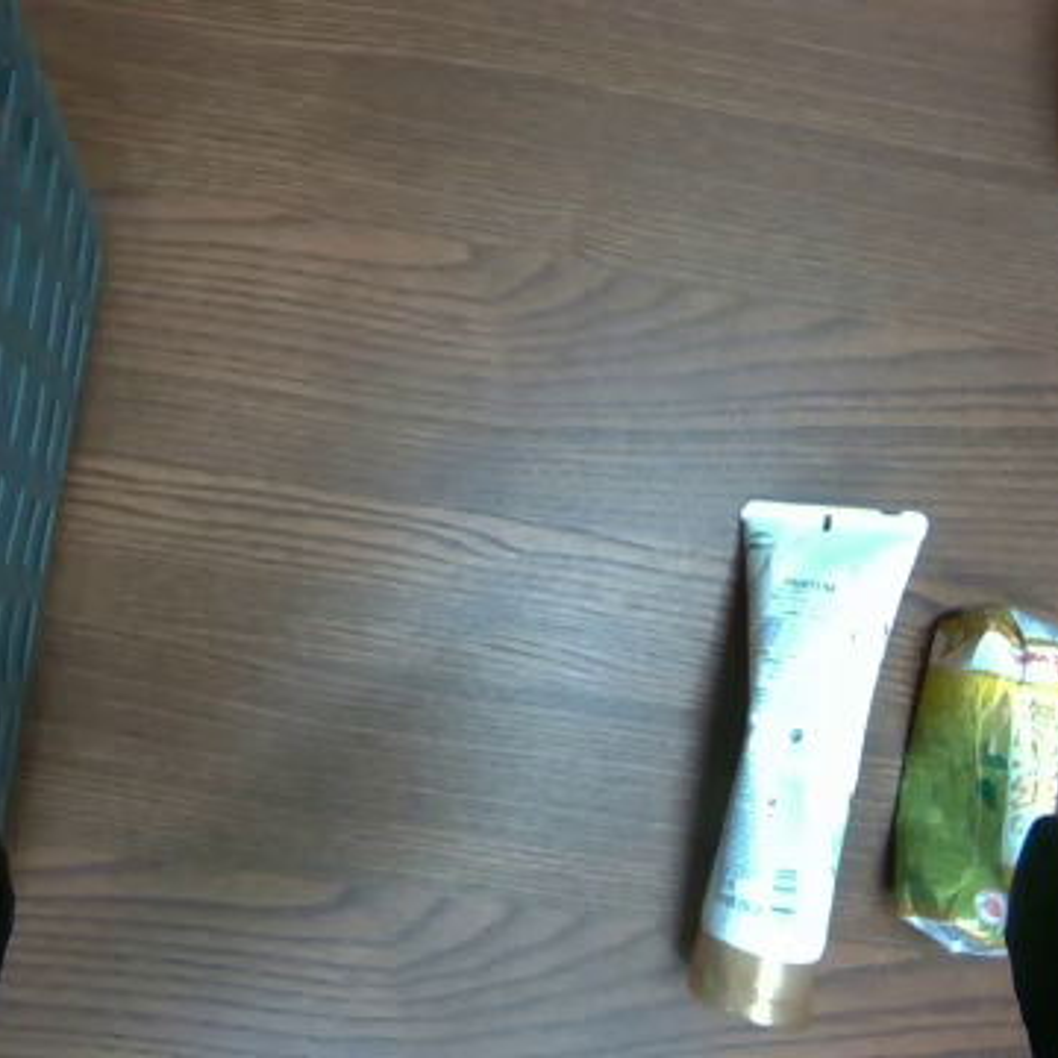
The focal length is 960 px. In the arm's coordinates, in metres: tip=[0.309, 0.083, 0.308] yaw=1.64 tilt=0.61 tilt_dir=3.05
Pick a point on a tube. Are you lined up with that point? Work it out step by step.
Tube: pixel (827, 553)
Spot straight below the gripper: (407, 715)
Offset right in the image ≈ 0.172 m
Offset up in the image ≈ 0.069 m
Image right, in the arm's axes = (cos(yaw), sin(yaw)) = (cos(1.64), sin(1.64)) = (-0.069, 0.998)
Image up, in the arm's axes = (-sin(yaw), cos(yaw)) = (-0.998, -0.069)
Move = offset right * image right + offset up * image up = 0.172 * (-0.069, 0.998) + 0.069 * (-0.998, -0.069) = (-0.081, 0.167) m
New position = tip + move = (0.309, 0.083) + (-0.081, 0.167) = (0.228, 0.250) m
Distance to move = sqrt((-0.081)^2 + 0.167^2) = 0.186 m
Lined up (within 0.02 m)? 0.186 >= 0.02, so no
